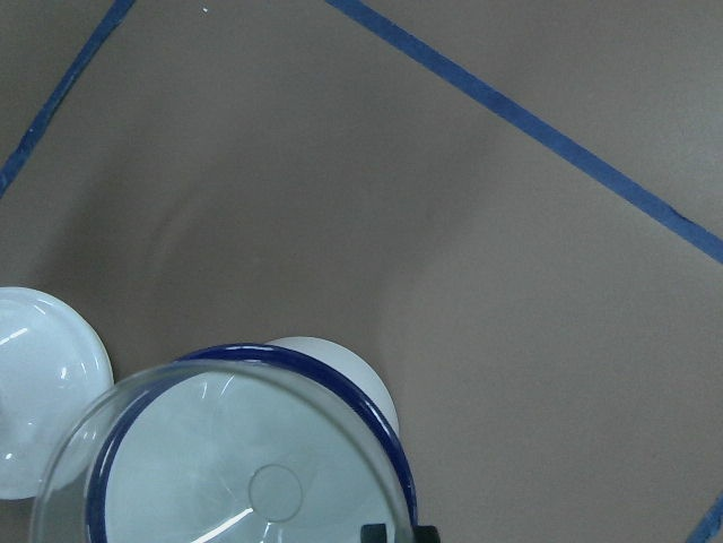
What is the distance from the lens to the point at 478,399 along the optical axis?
0.264m

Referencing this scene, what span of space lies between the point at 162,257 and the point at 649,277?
249 mm

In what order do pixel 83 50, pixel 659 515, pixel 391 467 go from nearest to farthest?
pixel 391 467 → pixel 659 515 → pixel 83 50

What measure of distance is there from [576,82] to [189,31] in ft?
0.669

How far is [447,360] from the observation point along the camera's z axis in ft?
0.872

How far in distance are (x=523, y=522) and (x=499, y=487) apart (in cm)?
2.1

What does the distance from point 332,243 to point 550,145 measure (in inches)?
4.76

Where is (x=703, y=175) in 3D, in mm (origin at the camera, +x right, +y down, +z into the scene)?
(169, -48, 258)

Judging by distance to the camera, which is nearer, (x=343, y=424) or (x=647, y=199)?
(x=343, y=424)

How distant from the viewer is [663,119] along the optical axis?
0.260 m

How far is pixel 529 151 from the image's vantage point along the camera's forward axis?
265mm

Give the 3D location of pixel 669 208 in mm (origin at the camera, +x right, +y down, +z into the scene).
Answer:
(152, -32, 259)

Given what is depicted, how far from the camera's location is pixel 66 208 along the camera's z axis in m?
0.283

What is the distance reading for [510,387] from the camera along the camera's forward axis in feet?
0.864

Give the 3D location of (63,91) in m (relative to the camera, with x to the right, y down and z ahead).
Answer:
(-0.162, -0.100, 0.285)

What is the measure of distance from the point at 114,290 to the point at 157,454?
0.119 metres

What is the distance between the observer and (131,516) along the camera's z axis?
0.635 ft

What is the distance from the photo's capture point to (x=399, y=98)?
270 millimetres

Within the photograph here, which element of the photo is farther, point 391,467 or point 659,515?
point 659,515

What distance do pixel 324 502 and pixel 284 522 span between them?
0.018m

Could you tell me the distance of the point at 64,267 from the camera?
28.3cm

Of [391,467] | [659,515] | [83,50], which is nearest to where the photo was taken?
[391,467]

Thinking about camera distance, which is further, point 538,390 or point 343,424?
point 538,390
